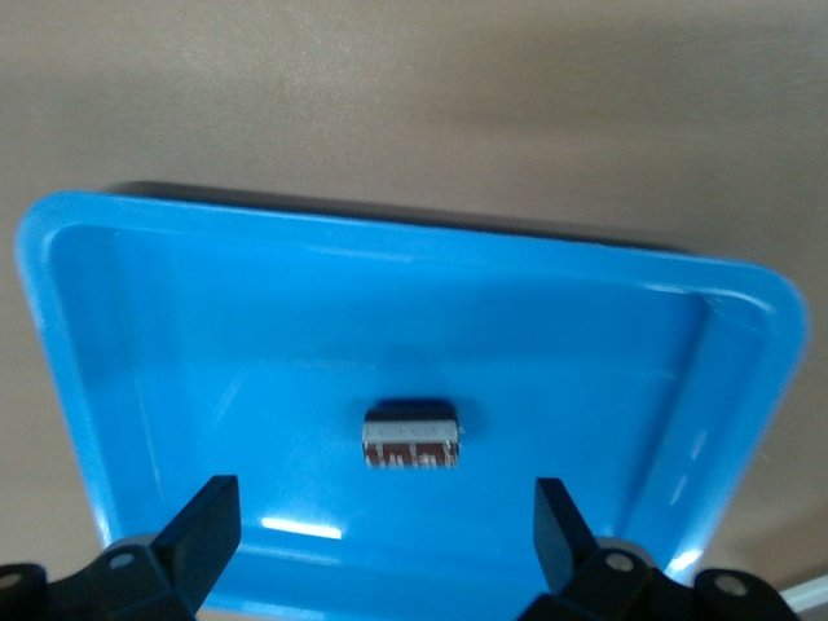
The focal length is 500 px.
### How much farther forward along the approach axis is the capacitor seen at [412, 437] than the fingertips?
8.5 cm.

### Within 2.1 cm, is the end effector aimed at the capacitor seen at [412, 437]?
Yes.

